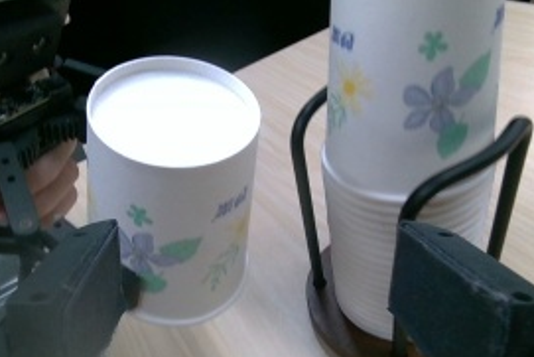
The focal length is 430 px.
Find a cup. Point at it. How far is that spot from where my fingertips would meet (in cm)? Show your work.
Where the fingertips would meet: pixel (251, 245), depth ~ 11.2 cm
Cup: pixel (176, 192), depth ~ 12.1 cm
Forward = object depth - fingertip depth = 12.1 - 11.2 = 0.9 cm
Right of the fingertips ~ -2.1 cm
Down from the fingertips ~ -1.4 cm
Straight-line distance = sqrt(forward**2 + right**2 + down**2) = sqrt(0.9**2 + (-2.1)**2 + (-1.4)**2) = 2.7 cm
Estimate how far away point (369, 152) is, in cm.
16.4
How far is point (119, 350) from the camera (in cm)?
28.5
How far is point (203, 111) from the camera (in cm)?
13.5
